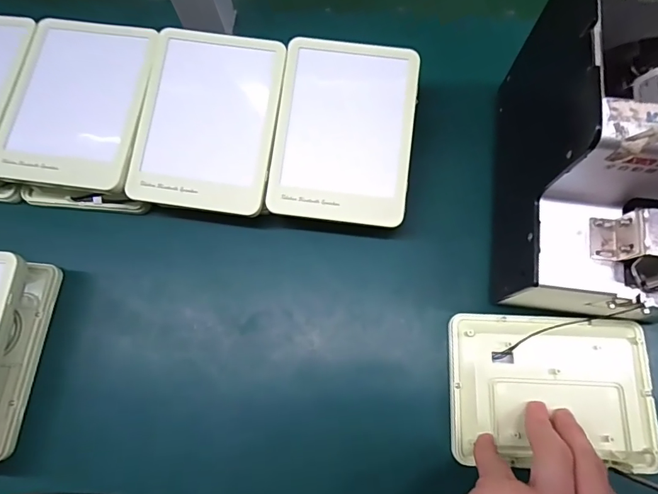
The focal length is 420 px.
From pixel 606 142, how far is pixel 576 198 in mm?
71

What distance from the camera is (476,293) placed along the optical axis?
310 mm

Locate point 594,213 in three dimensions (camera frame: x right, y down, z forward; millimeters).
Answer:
(158, -20, 242)

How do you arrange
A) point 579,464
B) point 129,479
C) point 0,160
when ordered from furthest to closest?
point 0,160 → point 129,479 → point 579,464

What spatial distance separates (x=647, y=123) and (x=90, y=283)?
36.5cm

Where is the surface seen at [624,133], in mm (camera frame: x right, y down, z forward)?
(134, -52, 184)

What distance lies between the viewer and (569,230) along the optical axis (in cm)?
24.2

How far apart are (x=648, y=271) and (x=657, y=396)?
0.333ft

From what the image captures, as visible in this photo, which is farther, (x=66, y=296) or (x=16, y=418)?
(x=66, y=296)

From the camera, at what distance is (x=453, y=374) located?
291 millimetres

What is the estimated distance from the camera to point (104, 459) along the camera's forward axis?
27.7cm

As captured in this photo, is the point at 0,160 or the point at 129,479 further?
the point at 0,160

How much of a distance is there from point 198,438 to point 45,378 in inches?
4.85

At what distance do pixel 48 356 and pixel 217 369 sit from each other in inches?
4.90

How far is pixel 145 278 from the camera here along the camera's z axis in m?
0.327

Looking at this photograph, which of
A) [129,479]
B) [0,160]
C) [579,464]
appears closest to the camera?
[579,464]

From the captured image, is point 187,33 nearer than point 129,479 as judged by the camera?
No

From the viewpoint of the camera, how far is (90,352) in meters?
0.311

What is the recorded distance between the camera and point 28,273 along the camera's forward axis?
30.2 cm

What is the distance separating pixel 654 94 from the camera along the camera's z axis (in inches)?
9.08

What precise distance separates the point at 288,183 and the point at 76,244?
182 mm

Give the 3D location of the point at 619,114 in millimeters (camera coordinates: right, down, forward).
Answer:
(133, -60, 186)

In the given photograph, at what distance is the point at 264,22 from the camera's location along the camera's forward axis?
0.396 m
